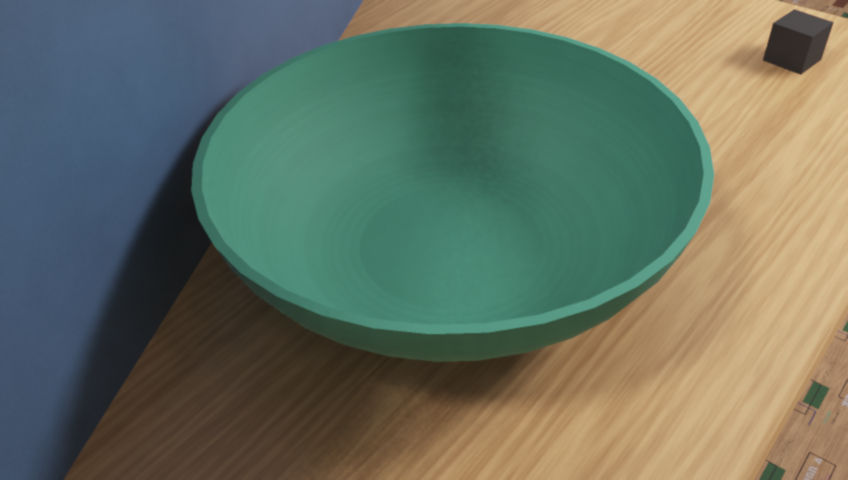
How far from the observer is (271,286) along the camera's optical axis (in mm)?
206

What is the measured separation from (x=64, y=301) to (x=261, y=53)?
0.452ft

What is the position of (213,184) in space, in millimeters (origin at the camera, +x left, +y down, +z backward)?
(65, -17, -251)

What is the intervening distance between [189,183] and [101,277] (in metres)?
0.05

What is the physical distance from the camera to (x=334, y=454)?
222 mm

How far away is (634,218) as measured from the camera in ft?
0.87

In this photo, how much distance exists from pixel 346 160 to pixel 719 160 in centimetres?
14.5

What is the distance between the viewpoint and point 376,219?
29.0 cm

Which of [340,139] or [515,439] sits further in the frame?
[340,139]

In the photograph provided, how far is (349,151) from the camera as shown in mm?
305

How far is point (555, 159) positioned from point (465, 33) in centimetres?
6.0

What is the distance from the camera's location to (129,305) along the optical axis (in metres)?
0.24

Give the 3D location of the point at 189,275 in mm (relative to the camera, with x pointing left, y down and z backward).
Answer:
(80, 12, -276)

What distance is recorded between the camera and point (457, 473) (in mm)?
216

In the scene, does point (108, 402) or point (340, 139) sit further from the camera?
point (340, 139)

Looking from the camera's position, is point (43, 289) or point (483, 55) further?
point (483, 55)

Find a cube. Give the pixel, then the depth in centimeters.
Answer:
(797, 41), 35.3 centimeters

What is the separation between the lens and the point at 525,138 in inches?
12.09
